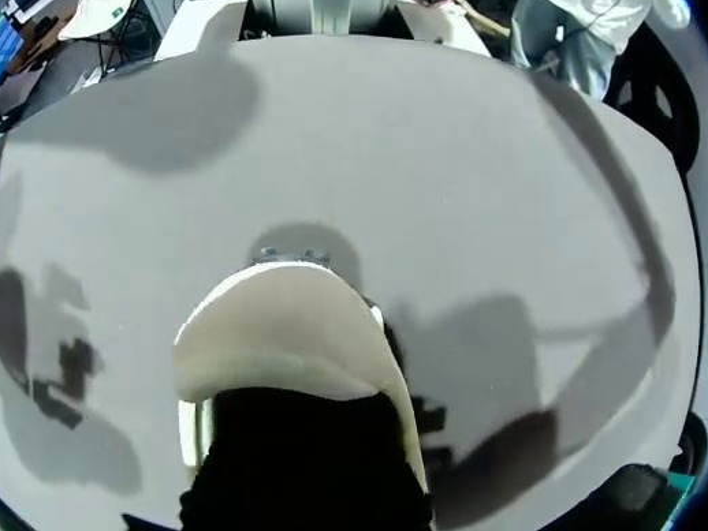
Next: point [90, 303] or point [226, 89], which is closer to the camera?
point [90, 303]
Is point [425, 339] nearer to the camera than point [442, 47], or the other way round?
point [425, 339]
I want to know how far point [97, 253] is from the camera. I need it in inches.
5.9 inches
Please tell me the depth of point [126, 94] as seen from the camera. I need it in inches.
6.9 inches
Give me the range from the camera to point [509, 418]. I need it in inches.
6.6 inches
